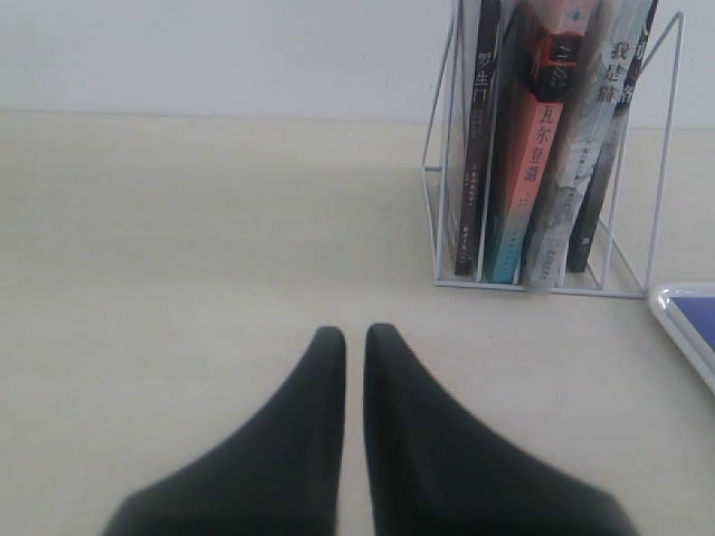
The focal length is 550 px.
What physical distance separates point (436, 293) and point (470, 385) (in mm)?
90

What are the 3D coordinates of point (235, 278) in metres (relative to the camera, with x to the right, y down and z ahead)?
(-0.092, 0.027, 0.423)

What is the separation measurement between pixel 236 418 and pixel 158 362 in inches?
2.75

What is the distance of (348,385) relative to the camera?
34.5cm

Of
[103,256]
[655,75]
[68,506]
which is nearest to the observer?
[68,506]

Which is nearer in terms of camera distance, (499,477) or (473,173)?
(499,477)

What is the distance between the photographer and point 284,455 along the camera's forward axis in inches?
2.63

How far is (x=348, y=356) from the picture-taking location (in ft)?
1.188

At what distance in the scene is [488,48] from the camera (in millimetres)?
332

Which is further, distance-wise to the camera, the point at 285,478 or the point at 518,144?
the point at 518,144

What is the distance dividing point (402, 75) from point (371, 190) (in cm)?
18.3

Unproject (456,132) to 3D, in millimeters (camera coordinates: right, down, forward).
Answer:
(80, -87, 434)

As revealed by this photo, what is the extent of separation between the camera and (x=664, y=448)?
1.033 ft

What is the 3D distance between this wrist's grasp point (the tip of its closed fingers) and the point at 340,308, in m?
0.281

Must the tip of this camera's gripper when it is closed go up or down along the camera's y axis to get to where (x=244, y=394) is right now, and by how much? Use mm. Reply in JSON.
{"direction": "down", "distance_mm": 60}

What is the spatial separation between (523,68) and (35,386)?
36.1 centimetres

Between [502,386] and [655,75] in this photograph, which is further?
[655,75]

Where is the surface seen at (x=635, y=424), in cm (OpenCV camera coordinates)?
(16.5, 10.7, 32.8)

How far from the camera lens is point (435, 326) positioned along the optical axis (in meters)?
0.388

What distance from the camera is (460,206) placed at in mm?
400

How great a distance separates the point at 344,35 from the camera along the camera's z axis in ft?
2.024

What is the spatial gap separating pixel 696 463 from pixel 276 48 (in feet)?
1.778

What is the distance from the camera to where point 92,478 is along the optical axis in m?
0.287

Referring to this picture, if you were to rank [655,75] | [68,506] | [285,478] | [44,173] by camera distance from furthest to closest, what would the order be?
[655,75] → [44,173] → [68,506] → [285,478]

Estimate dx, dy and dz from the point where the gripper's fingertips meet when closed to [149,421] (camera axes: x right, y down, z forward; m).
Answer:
(-0.119, 0.070, 0.196)

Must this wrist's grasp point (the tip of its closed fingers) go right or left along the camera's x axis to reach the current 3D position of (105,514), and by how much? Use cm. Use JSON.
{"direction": "left", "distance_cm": 12.4}

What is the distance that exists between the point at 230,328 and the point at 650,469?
266 mm
